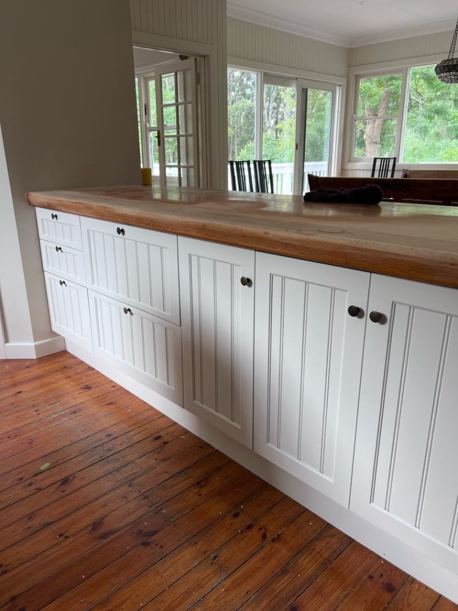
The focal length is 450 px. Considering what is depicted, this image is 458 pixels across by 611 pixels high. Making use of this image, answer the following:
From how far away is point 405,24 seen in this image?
585 centimetres

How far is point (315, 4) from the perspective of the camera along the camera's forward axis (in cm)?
495

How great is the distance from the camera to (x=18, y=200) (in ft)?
7.56

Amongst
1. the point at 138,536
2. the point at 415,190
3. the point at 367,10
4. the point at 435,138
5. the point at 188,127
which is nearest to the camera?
the point at 138,536

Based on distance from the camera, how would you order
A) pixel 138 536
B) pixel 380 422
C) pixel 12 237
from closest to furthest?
1. pixel 380 422
2. pixel 138 536
3. pixel 12 237

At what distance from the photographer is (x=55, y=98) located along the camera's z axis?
2.29 metres

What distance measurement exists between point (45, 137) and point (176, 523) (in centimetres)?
193

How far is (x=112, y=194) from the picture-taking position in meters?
2.15

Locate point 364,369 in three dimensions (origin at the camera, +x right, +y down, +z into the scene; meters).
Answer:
(0.31, 0.15, 1.05)

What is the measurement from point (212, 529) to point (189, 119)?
3.86m

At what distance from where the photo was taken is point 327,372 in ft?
3.74

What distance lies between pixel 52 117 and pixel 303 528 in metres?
2.19

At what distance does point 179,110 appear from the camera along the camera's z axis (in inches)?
172

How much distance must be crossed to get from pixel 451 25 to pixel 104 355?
20.3 ft

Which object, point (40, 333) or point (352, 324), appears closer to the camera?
point (352, 324)

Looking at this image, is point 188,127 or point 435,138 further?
point 435,138

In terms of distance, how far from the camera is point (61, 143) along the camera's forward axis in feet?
7.75

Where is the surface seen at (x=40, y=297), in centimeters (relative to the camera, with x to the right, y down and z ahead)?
(-104, -4, 250)

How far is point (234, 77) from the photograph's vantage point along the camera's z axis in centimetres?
540

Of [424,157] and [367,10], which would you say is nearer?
[367,10]

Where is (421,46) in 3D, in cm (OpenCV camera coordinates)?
(256, -344, 601)

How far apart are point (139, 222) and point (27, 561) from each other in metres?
1.10

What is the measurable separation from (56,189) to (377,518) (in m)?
2.15
